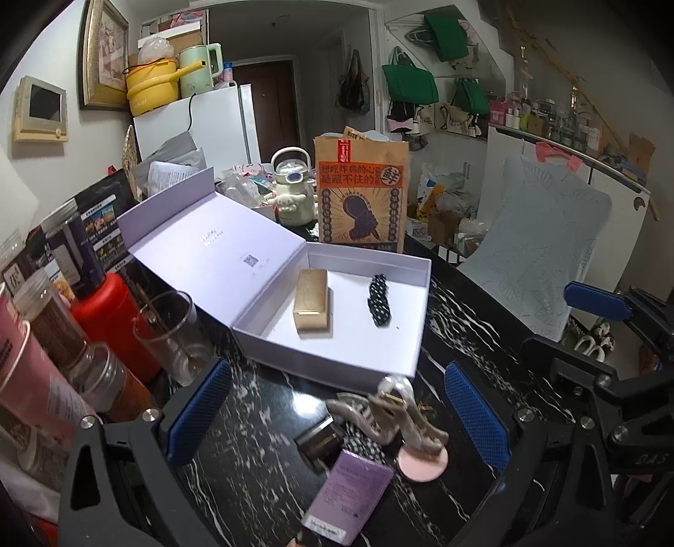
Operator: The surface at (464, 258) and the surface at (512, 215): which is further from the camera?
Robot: surface at (464, 258)
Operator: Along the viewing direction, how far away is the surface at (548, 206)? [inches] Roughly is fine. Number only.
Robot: 24
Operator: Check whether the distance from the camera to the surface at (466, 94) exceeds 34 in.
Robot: Yep
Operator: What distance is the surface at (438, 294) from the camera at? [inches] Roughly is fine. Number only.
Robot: 16
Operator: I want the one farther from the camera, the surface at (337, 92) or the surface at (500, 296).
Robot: surface at (337, 92)
